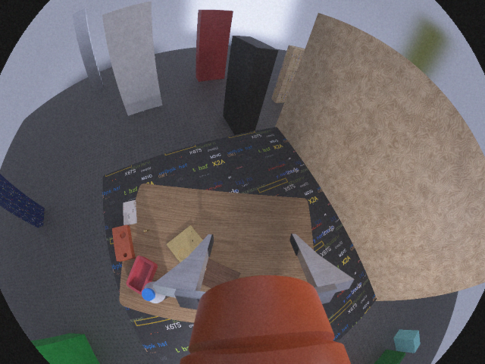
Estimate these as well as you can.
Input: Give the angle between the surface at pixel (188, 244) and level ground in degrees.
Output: approximately 0 degrees
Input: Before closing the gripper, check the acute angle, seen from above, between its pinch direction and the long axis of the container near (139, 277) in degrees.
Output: approximately 72 degrees
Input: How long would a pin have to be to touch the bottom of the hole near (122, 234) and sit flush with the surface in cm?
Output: approximately 0.9 centimetres
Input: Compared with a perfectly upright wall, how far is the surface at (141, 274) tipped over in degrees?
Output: approximately 89 degrees
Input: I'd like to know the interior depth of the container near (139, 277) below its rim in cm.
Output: approximately 2.6 centimetres
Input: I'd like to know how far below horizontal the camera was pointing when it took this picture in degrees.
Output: approximately 59 degrees
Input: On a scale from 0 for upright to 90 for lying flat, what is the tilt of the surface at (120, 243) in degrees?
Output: approximately 90 degrees
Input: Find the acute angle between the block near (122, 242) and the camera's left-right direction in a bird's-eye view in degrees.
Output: approximately 68 degrees
